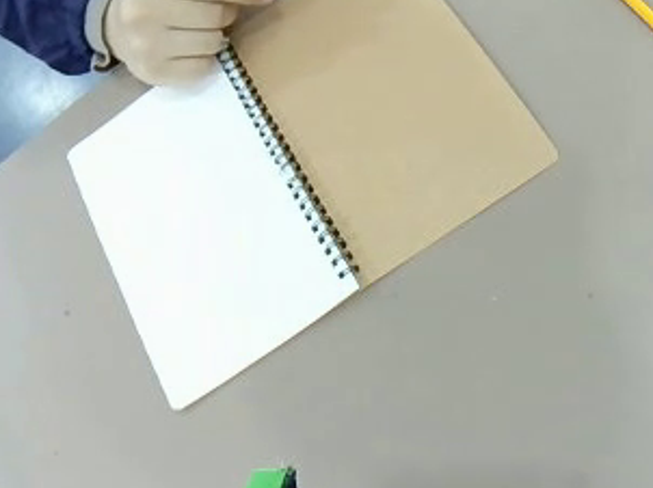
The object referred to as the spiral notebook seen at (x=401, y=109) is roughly 11 in long.
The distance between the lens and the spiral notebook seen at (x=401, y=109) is 19 in.
